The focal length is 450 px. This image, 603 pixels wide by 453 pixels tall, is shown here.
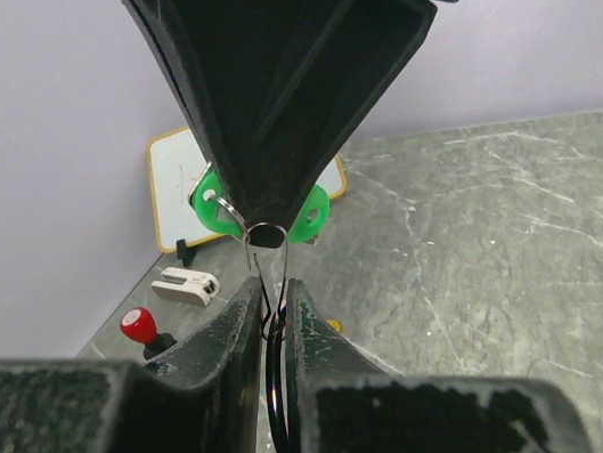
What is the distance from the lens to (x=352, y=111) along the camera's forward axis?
0.122m

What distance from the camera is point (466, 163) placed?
2.005 feet

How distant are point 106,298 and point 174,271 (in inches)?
5.54

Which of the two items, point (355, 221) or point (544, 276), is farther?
point (355, 221)

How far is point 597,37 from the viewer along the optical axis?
59.2cm

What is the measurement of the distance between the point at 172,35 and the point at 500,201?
1.672 feet

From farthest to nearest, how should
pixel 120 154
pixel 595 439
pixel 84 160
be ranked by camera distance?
1. pixel 120 154
2. pixel 84 160
3. pixel 595 439

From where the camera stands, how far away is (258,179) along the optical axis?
0.407 feet

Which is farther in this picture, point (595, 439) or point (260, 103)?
point (595, 439)

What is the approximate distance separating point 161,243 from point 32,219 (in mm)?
174

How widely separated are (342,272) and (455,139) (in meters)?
0.290

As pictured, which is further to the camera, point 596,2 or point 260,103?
point 596,2

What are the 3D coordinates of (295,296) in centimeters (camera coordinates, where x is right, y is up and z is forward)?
(-0.2, -1.9, 12.4)

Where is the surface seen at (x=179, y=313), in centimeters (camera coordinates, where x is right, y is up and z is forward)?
(-16.3, -11.6, 59.1)

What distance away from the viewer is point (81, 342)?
640 mm

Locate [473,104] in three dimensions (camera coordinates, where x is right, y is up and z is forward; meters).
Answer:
(0.275, 0.195, 0.718)

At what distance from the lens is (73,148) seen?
2.072 ft

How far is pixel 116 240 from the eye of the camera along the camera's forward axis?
0.692 meters

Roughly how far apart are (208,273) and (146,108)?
1.056 ft

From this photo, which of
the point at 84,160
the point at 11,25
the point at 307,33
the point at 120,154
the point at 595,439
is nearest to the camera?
the point at 307,33

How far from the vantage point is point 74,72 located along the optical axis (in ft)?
2.064

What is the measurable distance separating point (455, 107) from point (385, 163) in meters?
0.162

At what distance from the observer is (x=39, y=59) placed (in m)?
0.589
